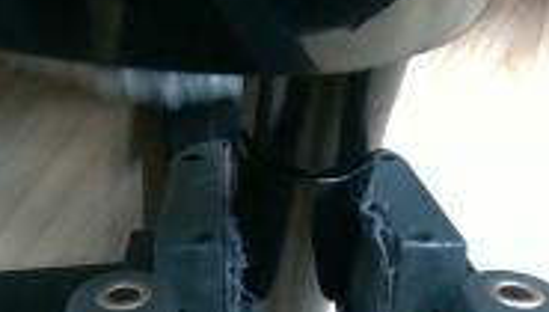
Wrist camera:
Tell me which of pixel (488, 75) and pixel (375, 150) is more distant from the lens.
Pixel (488, 75).
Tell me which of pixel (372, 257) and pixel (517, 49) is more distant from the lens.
Pixel (517, 49).
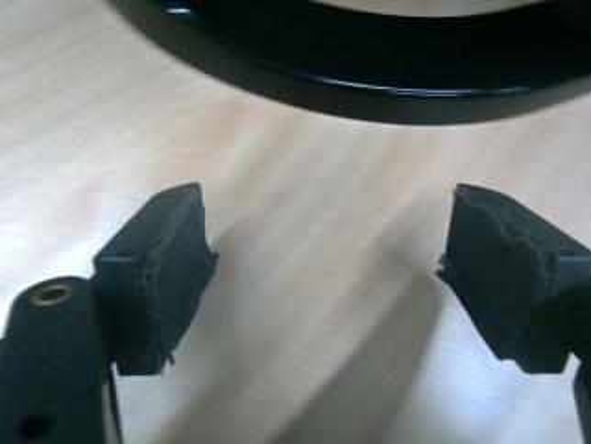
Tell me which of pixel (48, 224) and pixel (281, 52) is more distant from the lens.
Pixel (281, 52).
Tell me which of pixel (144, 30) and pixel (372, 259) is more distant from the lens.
Pixel (144, 30).
